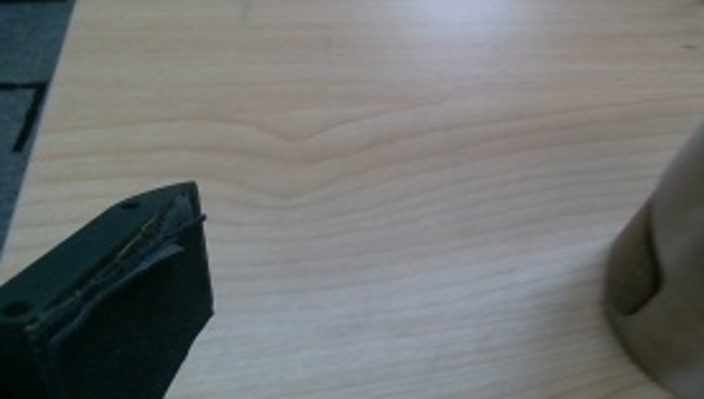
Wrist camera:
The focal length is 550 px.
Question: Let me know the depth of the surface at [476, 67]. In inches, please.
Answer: 9.0 in

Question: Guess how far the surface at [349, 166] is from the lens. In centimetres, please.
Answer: 20.4 cm

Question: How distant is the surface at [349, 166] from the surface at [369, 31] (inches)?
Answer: 2.8 in

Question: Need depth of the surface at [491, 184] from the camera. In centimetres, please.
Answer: 19.8 cm

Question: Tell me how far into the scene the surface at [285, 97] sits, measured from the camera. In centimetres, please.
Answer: 22.2 cm

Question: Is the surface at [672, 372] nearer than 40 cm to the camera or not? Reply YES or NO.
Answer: YES

